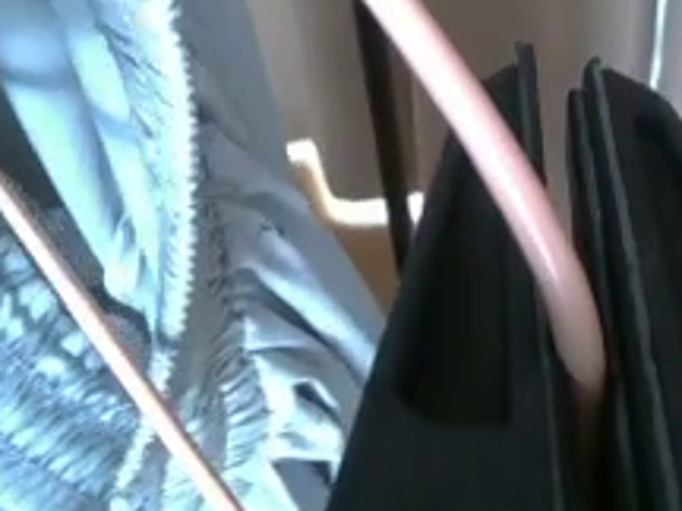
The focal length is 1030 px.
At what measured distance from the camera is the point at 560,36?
0.89 metres

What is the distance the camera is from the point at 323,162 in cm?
128.4

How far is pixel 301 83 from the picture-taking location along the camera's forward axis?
46.30 inches

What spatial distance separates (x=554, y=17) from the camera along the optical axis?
88.3cm

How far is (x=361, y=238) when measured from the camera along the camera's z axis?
4.420 feet
